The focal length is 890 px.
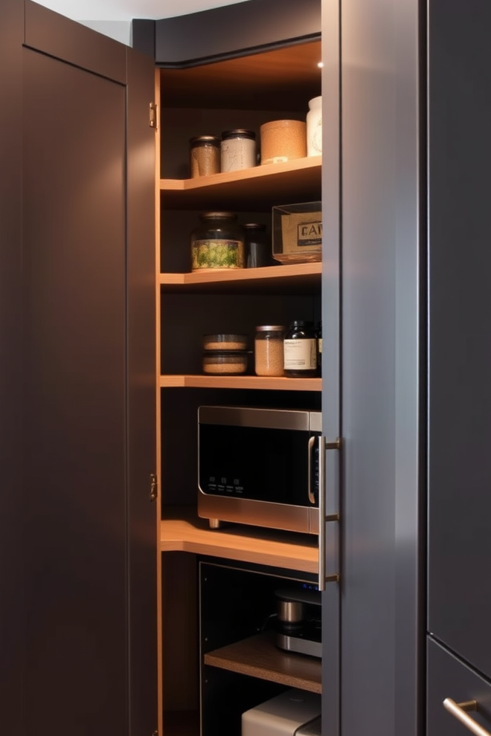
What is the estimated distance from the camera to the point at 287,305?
9.25ft

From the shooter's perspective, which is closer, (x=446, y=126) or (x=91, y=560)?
(x=446, y=126)

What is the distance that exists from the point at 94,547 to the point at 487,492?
134 centimetres

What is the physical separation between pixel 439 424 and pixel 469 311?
0.17 m

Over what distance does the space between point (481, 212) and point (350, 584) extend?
0.81 m

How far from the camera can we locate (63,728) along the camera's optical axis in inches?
80.8

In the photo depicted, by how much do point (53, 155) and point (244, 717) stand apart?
5.07 ft

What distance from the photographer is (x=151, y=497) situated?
2314mm

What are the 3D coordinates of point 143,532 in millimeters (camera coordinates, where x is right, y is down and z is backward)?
(-262, 426, -2285)

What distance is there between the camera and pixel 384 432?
142cm

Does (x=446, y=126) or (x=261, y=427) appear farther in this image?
(x=261, y=427)

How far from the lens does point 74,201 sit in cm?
212

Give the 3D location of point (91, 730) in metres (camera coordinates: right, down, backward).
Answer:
(-0.38, 0.88, -2.13)

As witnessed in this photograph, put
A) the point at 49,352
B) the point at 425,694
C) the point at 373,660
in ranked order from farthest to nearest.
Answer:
the point at 49,352
the point at 373,660
the point at 425,694

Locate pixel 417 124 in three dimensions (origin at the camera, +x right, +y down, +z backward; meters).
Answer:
(0.24, -0.34, -1.26)

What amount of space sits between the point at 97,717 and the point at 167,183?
4.57ft

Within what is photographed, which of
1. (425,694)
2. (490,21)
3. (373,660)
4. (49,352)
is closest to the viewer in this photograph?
(490,21)

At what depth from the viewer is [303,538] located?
237cm

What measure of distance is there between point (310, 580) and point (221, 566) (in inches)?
11.8

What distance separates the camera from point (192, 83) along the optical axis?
257 cm

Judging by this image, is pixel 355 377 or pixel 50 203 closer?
pixel 355 377

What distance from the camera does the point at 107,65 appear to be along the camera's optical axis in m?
2.23

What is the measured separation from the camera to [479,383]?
1058 mm
